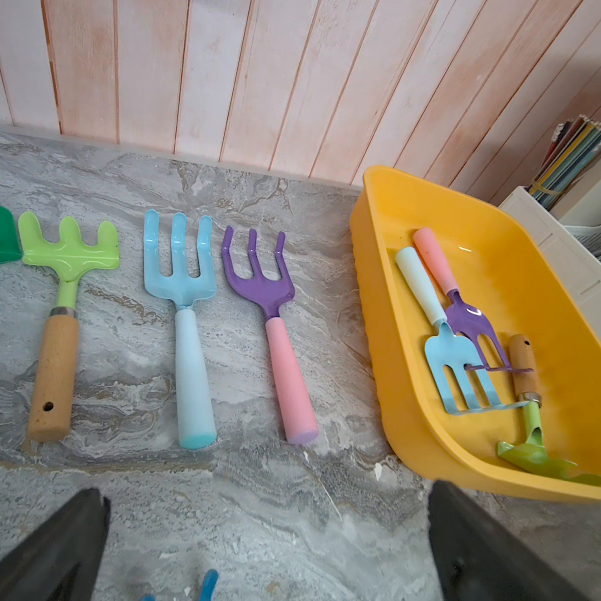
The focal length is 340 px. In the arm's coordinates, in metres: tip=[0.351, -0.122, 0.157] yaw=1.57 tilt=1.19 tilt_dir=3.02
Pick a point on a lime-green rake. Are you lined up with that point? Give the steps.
Lime-green rake: pixel (68, 257)
Where the gripper would land if it went straight down: (196, 558)
Error right in the picture ≈ -0.133 m
Error up in the picture ≈ 0.189 m
Picture right, in the arm's axes = (cos(yaw), sin(yaw)) = (cos(1.57), sin(1.57)) = (0.001, 1.000)
Picture up, in the arm's axes = (-sin(yaw), cos(yaw)) = (-1.000, 0.001)
Move = error right · picture right + error up · picture up = -0.133 · (0.001, 1.000) + 0.189 · (-1.000, 0.001) = (-0.189, -0.133) m
Target = tip + move = (0.351, -0.122) + (-0.189, -0.133) = (0.162, -0.255) m
Distance to move = √((-0.189)² + (-0.133)²) = 0.231 m
Lined up (within 0.02 m)? 0.231 ≥ 0.02, so no
